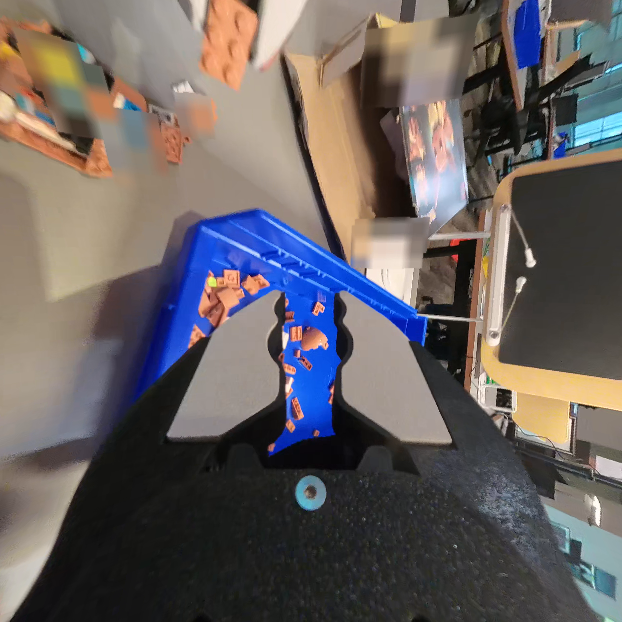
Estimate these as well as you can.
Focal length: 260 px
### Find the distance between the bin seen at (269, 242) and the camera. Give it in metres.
0.194 m

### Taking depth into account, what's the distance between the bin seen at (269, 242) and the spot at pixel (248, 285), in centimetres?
7.6 cm

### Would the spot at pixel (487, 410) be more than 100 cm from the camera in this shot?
Yes

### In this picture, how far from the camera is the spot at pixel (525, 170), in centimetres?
39.7 cm

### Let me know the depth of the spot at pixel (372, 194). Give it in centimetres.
41.6 cm

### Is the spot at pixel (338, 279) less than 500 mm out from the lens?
Yes

